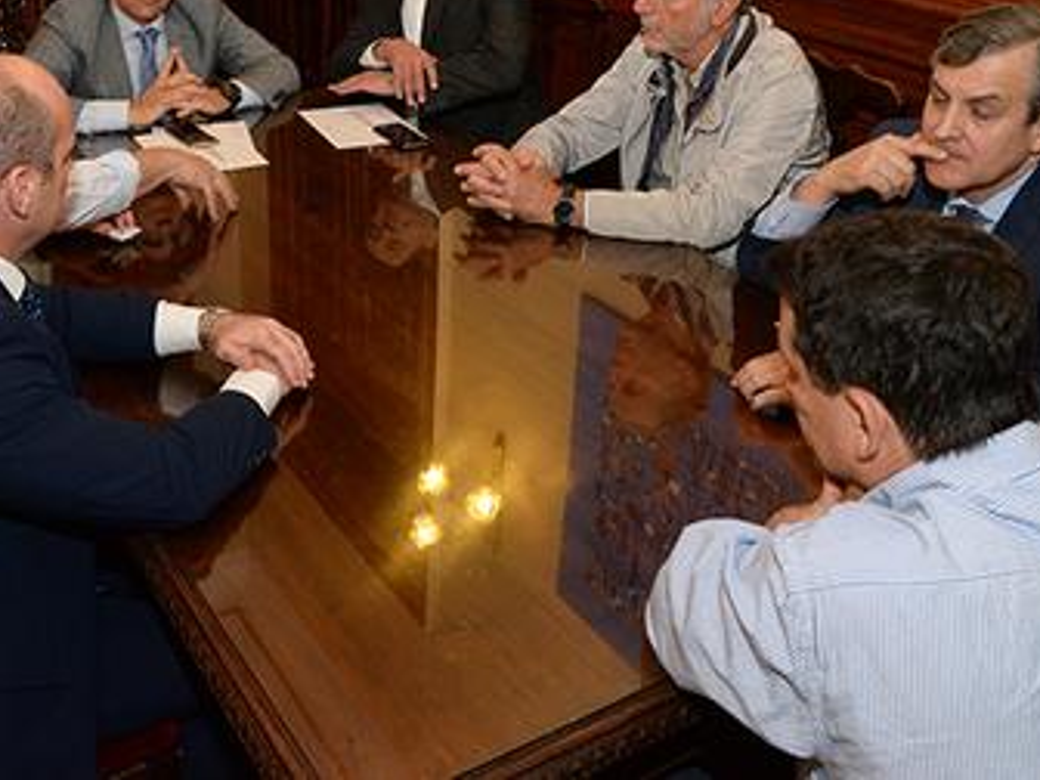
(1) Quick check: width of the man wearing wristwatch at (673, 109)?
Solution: 0.41 meters
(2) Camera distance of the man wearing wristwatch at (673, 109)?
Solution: 3.78 meters
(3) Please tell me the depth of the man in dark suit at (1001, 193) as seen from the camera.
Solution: 3.01 meters
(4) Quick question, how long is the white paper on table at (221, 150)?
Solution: 0.29 meters
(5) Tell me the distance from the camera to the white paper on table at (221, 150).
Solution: 3.99 meters
